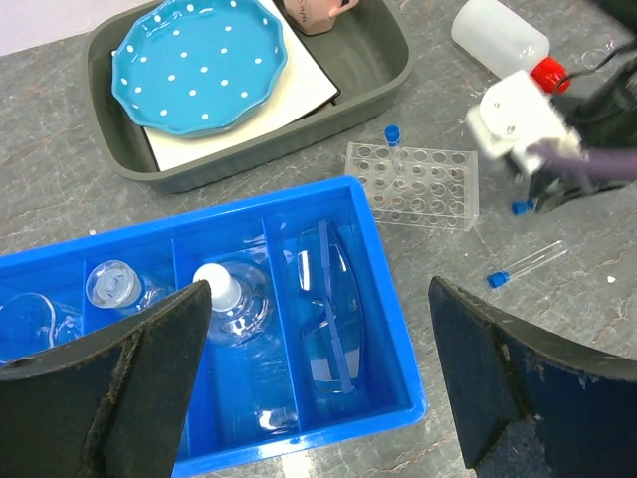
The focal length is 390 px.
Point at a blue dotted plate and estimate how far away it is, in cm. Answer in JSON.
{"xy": [197, 64], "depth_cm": 44.1}
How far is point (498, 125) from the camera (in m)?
0.245
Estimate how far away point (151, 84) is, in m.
0.437
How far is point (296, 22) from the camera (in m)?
0.496
